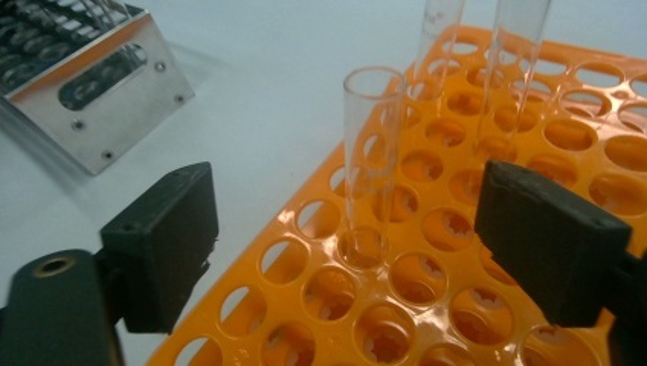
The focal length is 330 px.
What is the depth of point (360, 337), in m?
0.109
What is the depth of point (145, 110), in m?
0.254
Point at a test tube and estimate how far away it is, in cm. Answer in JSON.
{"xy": [374, 84], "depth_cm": 8.0}
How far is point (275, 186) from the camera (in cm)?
21.1
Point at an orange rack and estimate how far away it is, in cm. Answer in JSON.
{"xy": [437, 310], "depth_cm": 10.8}
